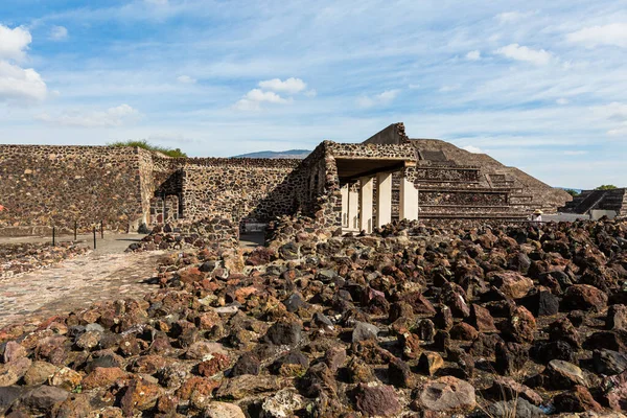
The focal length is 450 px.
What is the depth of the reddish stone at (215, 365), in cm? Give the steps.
Edges: (198, 374), (228, 357)
Real size ≈ 26.8 cm
Size in pixels = √((228 - 198)² + (374 - 357)²) = 34 px
Distance = focal length × real size / size in pixels = 450 × 26.8 / 34 = 354.7 cm
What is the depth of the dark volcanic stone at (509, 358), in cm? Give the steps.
Edges: (510, 341), (510, 375)
Real size ≈ 25.1 cm
Size in pixels = 375 - 341 = 34 px
Distance = focal length × real size / size in pixels = 450 × 25.1 / 34 = 332.2 cm
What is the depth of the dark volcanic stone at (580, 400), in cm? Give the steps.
Edges: (553, 404), (600, 404)
Real size ≈ 29.1 cm
Size in pixels = 600 - 553 = 47 px
Distance = focal length × real size / size in pixels = 450 × 29.1 / 47 = 278.6 cm
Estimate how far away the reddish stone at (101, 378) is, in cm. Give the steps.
Edges: (81, 381), (127, 374)
Real size ≈ 34.3 cm
Size in pixels = √((127 - 81)² + (381 - 374)²) = 47 px
Distance = focal length × real size / size in pixels = 450 × 34.3 / 47 = 328.4 cm
